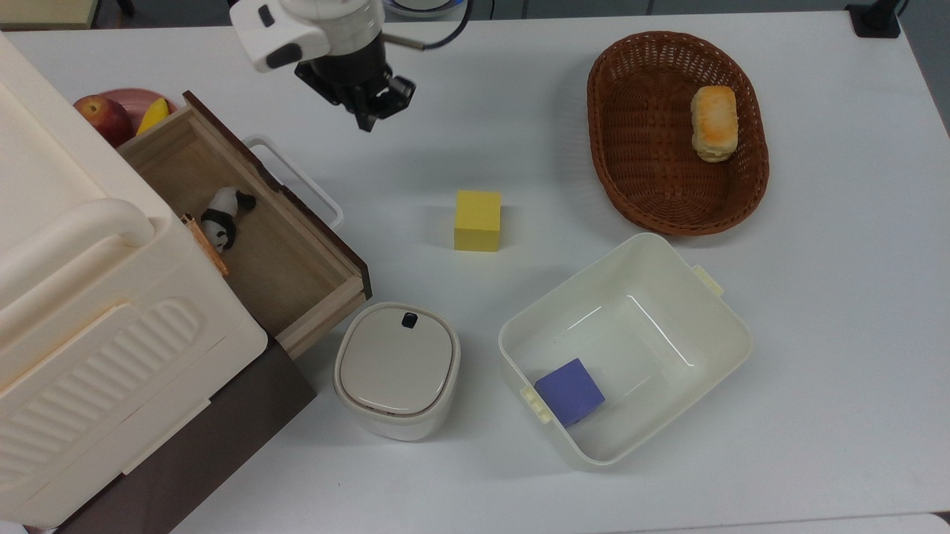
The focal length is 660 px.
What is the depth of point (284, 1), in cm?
52.8
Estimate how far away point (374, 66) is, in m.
0.62
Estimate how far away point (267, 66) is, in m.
0.56
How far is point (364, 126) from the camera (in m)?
0.75
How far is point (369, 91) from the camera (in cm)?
67.4
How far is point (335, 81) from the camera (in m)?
0.62
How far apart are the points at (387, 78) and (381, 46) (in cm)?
4.3
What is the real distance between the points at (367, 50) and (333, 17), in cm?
6.9
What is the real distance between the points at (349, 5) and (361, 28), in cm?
3.1
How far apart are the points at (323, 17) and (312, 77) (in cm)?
16.4
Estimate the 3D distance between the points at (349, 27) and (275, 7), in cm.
6.5
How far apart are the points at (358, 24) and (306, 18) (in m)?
0.04
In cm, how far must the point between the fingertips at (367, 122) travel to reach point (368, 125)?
1.3
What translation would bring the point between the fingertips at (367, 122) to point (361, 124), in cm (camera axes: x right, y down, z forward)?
-0.4, 0.5, -1.4
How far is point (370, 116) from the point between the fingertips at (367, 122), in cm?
3.3
